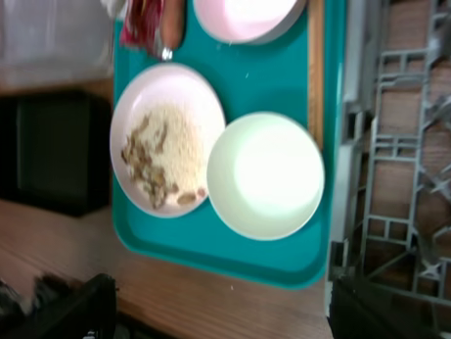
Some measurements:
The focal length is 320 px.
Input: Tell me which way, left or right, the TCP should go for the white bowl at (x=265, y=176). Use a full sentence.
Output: The lateral correction needed for the white bowl at (x=265, y=176) is to the right.
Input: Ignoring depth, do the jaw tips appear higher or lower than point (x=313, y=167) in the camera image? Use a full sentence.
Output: In the camera image, the jaw tips appear lower than point (x=313, y=167).
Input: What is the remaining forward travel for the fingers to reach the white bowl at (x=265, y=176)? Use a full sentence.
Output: Counting only the direction the gripper points, the white bowl at (x=265, y=176) is ahead of the jaw tips by 234 mm.
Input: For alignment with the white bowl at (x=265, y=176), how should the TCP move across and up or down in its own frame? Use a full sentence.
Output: The alignment correction needed for the white bowl at (x=265, y=176) in the tool frame is 44 mm right and 70 mm down.
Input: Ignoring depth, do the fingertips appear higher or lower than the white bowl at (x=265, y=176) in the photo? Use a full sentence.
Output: In the photo, the fingertips appear lower than the white bowl at (x=265, y=176).
